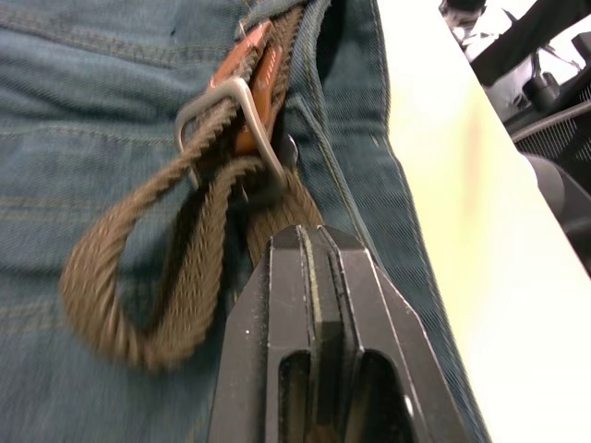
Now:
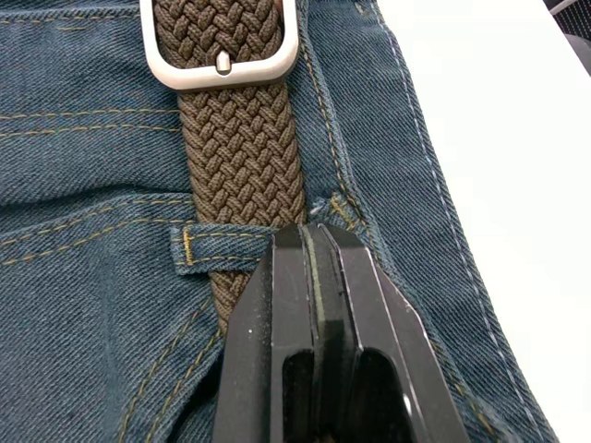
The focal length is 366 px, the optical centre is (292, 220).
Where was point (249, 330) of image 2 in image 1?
on the gripper
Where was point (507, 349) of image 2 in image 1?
[481, 421]
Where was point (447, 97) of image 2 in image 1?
[443, 221]
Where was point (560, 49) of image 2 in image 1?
[526, 190]
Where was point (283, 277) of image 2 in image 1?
on the gripper
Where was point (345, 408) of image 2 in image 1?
on the gripper
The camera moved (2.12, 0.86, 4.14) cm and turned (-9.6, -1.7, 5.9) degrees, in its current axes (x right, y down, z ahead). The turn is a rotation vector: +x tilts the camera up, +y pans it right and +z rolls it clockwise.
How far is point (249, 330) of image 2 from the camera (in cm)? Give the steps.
Match in image 1: it moves with the camera, so can't triangulate
Depth ~ 6.0 cm
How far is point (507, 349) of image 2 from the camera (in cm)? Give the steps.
Match in image 1: (481, 421)
Lens distortion: small
Corrected for the turn = (481, 421) rotated by (9.6, 1.7, -5.9) degrees = (497, 331)
Disparity in y = 331 - 349 = -18 px
Pixels from centre = 331 - 220 = 111 px
Depth = (focal length * move down - pixels from centre * move ahead) / disparity = (366 * 0.86 - 111 * 4.14) / (-18) = (314.76 - 459.54) / (-18) = -144.78 / (-18) = 8.0 cm
